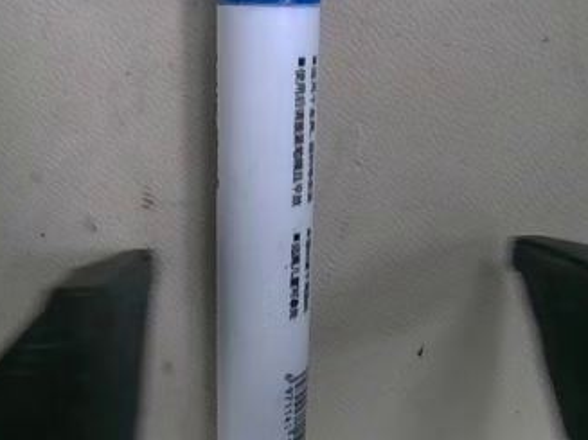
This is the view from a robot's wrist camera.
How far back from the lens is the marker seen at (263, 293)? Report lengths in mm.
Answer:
100mm.
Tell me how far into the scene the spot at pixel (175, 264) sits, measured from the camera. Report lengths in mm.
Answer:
107mm.
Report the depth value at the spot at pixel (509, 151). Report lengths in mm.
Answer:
107mm.
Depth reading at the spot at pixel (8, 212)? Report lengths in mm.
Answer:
101mm.
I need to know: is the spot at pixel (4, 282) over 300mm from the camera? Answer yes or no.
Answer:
No.
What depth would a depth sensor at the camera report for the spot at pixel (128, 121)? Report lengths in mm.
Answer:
98mm.
